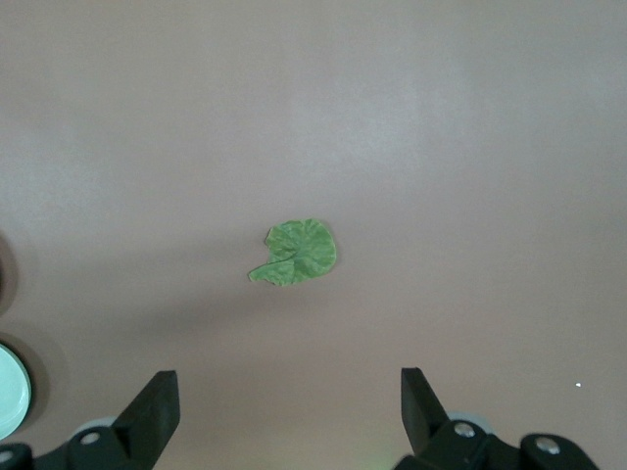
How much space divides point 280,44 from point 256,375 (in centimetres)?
54.9

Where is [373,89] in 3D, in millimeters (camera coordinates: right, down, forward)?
(90, -229, 589)

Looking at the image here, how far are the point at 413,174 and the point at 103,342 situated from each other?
23.58 inches

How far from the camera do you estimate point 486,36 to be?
0.577 metres

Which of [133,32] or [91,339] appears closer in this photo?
[133,32]

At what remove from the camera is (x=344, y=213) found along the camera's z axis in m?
0.621

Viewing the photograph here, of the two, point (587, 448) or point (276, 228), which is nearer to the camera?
point (276, 228)

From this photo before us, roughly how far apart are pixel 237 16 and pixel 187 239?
1.167 ft

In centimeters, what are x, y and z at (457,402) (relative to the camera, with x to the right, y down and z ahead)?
(25.3, 29.9, 67.7)

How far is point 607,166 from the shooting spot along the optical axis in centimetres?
61.0

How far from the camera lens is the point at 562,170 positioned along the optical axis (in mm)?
611

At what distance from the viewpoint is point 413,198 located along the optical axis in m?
0.617

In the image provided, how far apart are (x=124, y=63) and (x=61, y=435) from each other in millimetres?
658

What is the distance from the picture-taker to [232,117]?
594mm

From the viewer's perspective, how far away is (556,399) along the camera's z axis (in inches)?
26.65

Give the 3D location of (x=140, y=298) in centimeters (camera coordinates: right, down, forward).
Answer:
(-29.8, 10.5, 64.0)

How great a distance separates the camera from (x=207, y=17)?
0.569 metres

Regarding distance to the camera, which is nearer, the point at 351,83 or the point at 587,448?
the point at 351,83

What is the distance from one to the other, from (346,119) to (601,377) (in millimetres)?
639

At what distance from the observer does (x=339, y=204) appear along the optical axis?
0.618m

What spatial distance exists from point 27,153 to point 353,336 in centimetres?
60.9
